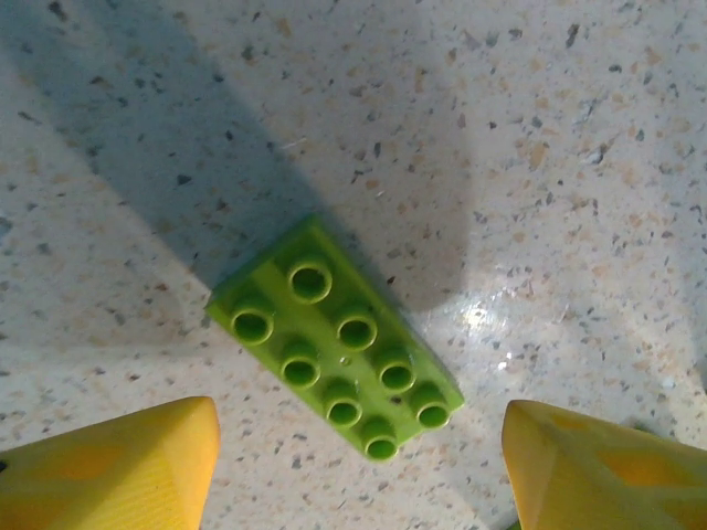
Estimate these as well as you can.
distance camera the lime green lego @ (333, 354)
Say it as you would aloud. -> Ten centimetres.
